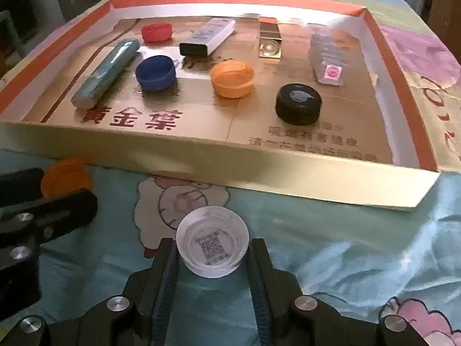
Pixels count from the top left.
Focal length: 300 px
[request] If something were placed exactly halfway between the white cap seen at (213, 236) and the black cap seen at (298, 102), would it appear to the right of the white cap seen at (213, 236)?
[reply] yes
[request] To get the blue cap seen at (154, 74) sharp after focusing on the white cap seen at (213, 236), would the focus have to move closer in?
[reply] no
[request] Suppose the blue cap seen at (154, 74) and the black cap seen at (298, 102) swapped spots. In the image, which side of the black cap seen at (298, 102) would the blue cap seen at (154, 74) then be on: right or left?
[reply] right
[request] A gripper sweeps horizontally across the image from the left edge to the right edge. Which does it pass first, the orange cap seen at (232, 78) or the blue cap seen at (154, 74)?
[reply] the blue cap
[request] Ranking the objects by how close they appear to the image's bottom edge, closest first, does the white cap seen at (213, 236) rank above the black cap seen at (298, 102)?
[reply] yes
